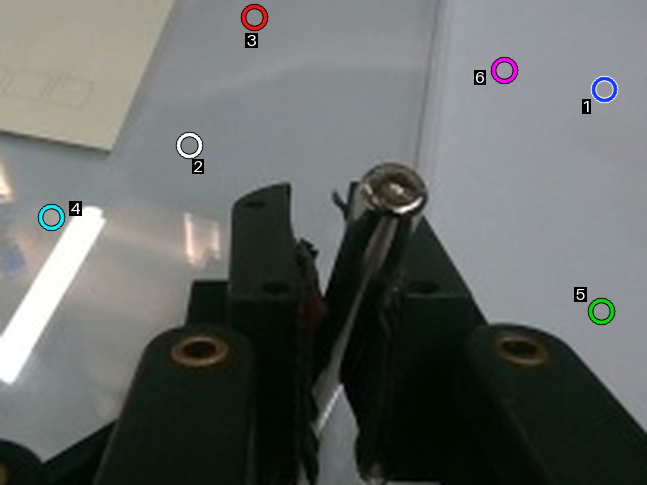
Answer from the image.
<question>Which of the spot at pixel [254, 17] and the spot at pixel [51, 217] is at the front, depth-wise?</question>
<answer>the spot at pixel [51, 217]</answer>
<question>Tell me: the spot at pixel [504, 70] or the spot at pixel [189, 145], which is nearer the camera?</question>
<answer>the spot at pixel [189, 145]</answer>
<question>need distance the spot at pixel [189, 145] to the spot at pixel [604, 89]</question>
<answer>113 mm</answer>
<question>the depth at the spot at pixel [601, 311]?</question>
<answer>145 mm</answer>
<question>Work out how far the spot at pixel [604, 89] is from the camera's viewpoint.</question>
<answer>188 mm</answer>
